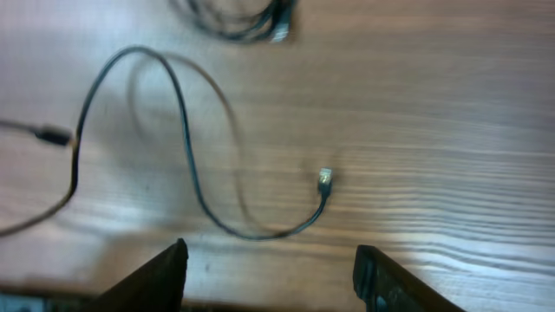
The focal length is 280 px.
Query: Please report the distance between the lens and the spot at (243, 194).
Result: approx. 342mm
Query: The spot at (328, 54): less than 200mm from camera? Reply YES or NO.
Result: NO
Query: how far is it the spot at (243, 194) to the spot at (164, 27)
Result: approx. 211mm
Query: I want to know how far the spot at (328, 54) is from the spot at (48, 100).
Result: approx. 343mm
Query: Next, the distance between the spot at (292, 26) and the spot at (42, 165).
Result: approx. 364mm
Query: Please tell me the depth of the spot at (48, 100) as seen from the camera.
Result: approx. 345mm
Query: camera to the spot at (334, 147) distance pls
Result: approx. 318mm
